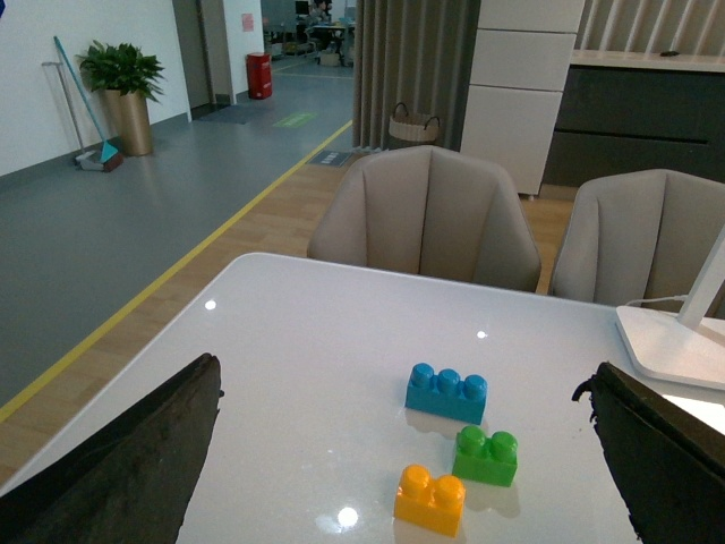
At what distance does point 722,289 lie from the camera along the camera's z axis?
78.7cm

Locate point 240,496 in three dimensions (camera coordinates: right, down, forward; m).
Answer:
(-0.125, 0.229, 0.470)

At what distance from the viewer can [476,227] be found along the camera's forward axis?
0.91 m

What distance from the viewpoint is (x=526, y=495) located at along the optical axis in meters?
0.47

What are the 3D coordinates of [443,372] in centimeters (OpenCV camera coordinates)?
(10.0, 11.4, 54.8)

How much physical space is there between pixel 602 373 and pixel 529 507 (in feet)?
1.46

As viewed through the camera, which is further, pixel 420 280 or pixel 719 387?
pixel 420 280

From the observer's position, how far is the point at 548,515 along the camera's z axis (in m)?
0.46

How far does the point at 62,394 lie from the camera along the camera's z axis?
1.56 meters

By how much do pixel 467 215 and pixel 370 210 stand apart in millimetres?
198

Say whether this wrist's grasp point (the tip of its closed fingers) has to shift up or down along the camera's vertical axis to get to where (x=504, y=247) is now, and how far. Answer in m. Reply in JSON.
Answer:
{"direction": "up", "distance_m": 0.081}

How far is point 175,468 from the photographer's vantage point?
0.265 ft

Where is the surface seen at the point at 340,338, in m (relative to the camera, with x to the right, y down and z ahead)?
(-0.032, 0.094, 0.705)

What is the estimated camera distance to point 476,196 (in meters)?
0.89

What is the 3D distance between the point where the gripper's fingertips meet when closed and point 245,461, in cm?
46.6

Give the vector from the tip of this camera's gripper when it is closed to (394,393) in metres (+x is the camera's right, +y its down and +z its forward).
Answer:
(0.036, 0.132, 0.499)

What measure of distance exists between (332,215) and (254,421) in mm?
506

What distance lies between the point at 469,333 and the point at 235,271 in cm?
45.1

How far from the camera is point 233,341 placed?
0.69m

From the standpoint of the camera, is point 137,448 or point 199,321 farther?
point 199,321

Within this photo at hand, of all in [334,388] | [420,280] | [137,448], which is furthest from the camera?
[420,280]

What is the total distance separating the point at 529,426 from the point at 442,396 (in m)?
0.12

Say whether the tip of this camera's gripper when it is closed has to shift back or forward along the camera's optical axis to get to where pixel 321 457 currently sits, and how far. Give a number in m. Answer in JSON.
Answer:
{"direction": "forward", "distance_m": 0.412}

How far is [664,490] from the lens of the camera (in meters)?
0.08

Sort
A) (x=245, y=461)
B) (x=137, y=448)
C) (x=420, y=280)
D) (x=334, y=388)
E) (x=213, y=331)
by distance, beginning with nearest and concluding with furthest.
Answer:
1. (x=137, y=448)
2. (x=245, y=461)
3. (x=334, y=388)
4. (x=213, y=331)
5. (x=420, y=280)

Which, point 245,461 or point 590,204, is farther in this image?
point 590,204

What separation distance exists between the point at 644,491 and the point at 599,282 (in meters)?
0.92
